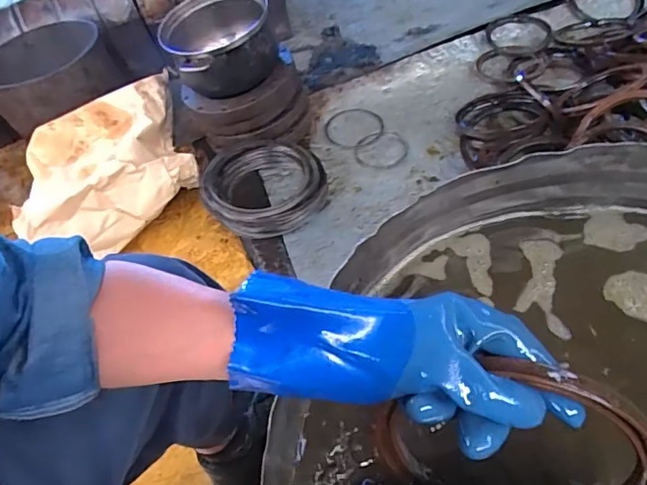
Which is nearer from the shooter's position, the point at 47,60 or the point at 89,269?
the point at 89,269

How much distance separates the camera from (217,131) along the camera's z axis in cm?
103.2

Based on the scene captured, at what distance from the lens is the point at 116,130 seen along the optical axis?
1008mm

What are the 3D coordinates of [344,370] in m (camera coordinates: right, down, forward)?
(0.014, 0.081, 0.321)

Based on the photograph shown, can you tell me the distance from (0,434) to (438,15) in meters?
1.36

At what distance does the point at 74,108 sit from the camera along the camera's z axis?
1028 millimetres

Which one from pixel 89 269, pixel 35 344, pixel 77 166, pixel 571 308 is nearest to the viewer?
pixel 35 344

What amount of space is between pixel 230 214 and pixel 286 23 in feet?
2.49

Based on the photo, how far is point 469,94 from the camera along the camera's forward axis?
114.0 cm

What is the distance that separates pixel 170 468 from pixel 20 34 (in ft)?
3.44

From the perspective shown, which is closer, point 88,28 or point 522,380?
point 522,380

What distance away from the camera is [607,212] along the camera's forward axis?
1.849ft

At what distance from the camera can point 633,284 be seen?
0.50m

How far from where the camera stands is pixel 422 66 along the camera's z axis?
119.9cm

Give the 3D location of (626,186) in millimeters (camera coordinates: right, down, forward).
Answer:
(324, -60, 537)

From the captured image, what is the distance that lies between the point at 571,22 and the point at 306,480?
1.28 metres

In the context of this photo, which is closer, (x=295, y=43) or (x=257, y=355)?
(x=257, y=355)

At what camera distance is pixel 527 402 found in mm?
307

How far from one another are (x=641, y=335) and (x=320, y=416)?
0.31 meters

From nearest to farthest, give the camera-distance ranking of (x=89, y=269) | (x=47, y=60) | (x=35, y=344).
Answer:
(x=35, y=344) → (x=89, y=269) → (x=47, y=60)

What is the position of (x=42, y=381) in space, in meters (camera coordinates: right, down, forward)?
(-0.169, 0.084, 0.309)

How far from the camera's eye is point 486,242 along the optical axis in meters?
0.57

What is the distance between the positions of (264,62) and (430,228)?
0.59 meters
